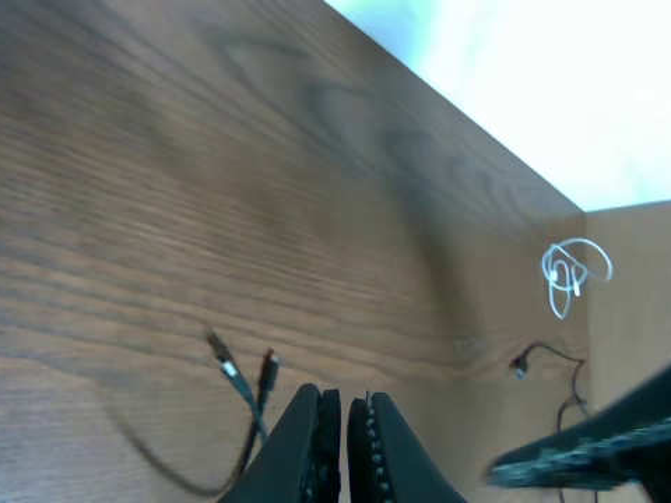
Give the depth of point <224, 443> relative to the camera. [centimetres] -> ~31.1 centimetres
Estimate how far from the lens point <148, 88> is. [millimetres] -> ~296 millimetres
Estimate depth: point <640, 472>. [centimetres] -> ~16.4 centimetres
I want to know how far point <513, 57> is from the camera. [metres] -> ~0.493 metres
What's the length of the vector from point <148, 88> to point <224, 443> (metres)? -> ~0.242 metres
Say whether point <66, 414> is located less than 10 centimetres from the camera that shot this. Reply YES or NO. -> NO
